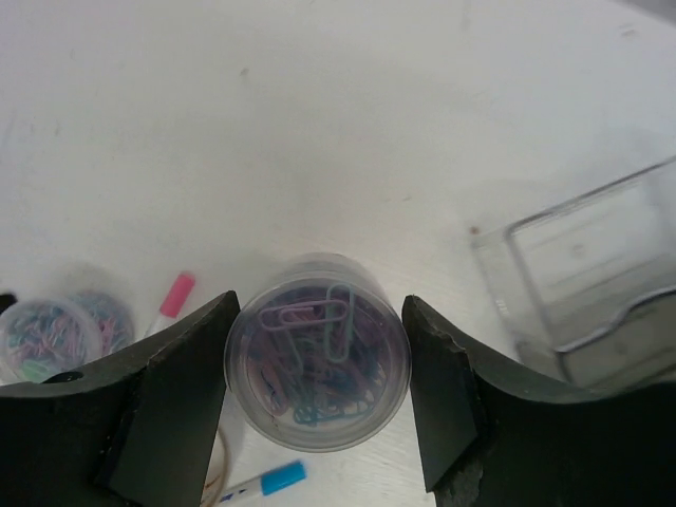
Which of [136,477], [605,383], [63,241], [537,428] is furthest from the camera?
[605,383]

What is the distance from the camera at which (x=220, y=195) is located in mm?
293

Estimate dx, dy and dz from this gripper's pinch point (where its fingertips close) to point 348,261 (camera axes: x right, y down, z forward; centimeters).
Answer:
(1.3, -1.5, 14.7)

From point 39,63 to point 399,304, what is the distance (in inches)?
12.10

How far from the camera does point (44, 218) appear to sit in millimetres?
285

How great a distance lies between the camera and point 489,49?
312mm

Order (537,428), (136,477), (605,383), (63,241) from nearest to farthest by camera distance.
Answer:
1. (537,428)
2. (136,477)
3. (63,241)
4. (605,383)

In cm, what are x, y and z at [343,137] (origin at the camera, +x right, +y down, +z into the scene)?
(0.4, -8.9, 30.1)

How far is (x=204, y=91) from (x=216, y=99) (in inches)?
0.41

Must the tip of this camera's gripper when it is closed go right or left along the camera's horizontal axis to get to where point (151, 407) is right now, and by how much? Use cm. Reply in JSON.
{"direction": "left", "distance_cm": 3.0}

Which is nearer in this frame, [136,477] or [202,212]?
[136,477]

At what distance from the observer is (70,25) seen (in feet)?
0.96

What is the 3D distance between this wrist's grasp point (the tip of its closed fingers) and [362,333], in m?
0.02

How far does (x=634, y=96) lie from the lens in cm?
31.8

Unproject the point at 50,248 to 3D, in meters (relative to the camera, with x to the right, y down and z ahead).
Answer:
(-0.200, -0.008, 0.284)

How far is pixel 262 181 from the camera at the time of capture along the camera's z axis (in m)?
0.30

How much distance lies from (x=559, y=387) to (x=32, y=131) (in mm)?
351

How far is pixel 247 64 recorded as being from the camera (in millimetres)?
299

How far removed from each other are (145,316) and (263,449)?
124 mm

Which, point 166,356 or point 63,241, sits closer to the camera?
point 166,356

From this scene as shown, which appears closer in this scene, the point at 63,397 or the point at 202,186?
the point at 63,397

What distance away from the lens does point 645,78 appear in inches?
12.58

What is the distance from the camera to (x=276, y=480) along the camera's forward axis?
0.28 metres

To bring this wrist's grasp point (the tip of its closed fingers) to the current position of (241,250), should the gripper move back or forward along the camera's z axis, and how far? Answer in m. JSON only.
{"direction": "forward", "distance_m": 0.143}

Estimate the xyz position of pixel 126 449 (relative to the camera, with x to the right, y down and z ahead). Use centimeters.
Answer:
(-3.7, 3.3, 7.2)

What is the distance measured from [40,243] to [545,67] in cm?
39.1

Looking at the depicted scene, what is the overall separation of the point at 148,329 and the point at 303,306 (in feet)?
0.65
